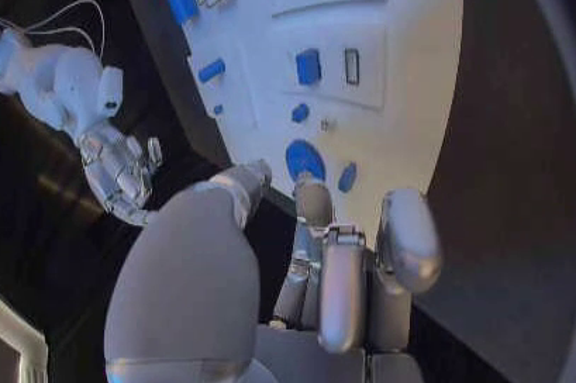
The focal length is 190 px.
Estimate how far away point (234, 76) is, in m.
0.241
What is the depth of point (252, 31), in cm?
17.4
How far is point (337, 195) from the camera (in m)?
0.234
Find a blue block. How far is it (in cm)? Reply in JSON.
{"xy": [309, 68], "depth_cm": 13.6}
